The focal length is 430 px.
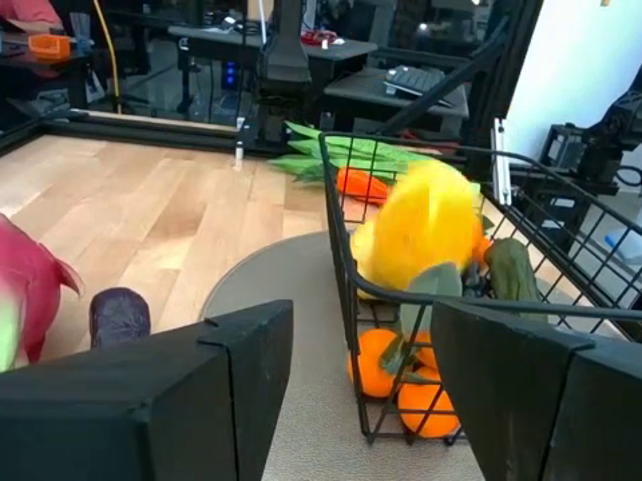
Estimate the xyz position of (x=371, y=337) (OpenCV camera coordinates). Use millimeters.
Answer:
(35, 68, 301)

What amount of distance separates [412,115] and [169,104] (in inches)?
108.82

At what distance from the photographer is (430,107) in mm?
726

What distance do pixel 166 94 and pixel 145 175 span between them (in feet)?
9.108

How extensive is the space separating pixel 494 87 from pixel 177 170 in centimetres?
53.2

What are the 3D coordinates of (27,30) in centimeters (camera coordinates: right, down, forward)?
(-123.1, -88.3, 181.5)

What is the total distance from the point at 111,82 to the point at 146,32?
885 mm

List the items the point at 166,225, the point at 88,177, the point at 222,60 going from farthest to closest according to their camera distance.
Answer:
1. the point at 222,60
2. the point at 88,177
3. the point at 166,225

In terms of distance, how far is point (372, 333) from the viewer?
0.999 ft

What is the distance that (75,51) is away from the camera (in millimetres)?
1859

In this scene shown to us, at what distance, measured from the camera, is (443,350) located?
0.100m

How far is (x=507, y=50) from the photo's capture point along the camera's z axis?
69.0 cm

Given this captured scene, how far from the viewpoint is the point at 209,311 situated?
1.168 feet

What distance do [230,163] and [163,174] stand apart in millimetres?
115

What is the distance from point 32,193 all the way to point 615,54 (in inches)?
112.47

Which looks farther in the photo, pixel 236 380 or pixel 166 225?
pixel 166 225

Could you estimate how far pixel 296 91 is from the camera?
69.0 cm

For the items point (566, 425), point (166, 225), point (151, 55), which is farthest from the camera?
point (151, 55)

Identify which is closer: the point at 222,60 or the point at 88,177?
the point at 88,177

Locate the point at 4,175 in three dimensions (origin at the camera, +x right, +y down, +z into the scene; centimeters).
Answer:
(-39.4, -8.1, 53.8)

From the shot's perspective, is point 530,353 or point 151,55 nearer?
point 530,353

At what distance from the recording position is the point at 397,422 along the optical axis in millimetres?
282

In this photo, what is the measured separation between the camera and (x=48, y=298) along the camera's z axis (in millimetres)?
283
